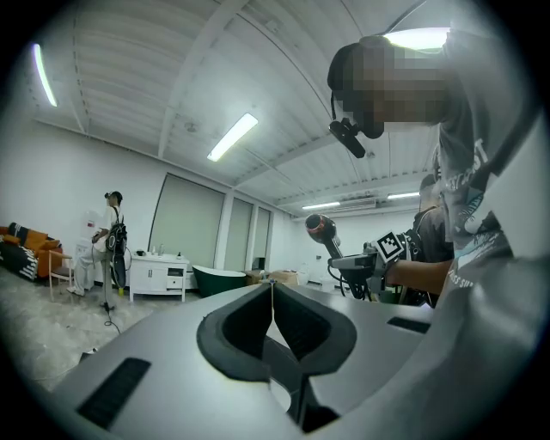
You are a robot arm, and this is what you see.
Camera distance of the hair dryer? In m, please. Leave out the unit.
0.38
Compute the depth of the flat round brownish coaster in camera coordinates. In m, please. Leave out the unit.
No flat round brownish coaster in view.
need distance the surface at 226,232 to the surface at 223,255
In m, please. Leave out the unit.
0.61
